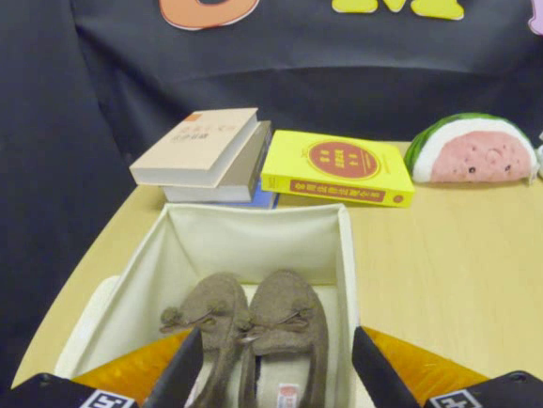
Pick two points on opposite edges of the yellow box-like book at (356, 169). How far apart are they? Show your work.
Actual size: about 25.9 cm
Edges: (265, 159), (410, 176)
Apparent size = sqrt((410 - 265)^2 + (176 - 159)^2) = 146 px
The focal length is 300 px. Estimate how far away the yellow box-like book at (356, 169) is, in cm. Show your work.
Distance = focal length * actual size / apparent size = 300 * 25.9 / 146 = 53.2 cm
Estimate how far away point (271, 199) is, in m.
0.508
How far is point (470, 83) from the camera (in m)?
0.670
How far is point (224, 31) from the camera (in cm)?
68.0
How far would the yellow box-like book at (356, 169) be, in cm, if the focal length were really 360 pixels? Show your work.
Distance = focal length * actual size / apparent size = 360 * 25.9 / 146 = 63.9 cm
